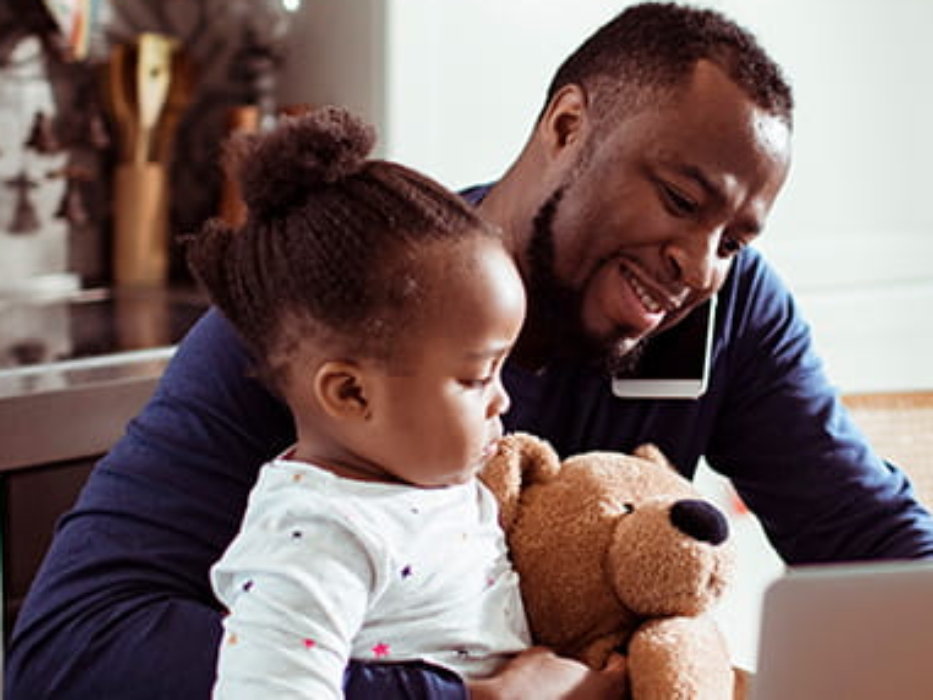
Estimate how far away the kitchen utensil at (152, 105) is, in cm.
284.6
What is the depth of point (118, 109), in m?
2.838
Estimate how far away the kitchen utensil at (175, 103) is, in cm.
289.6
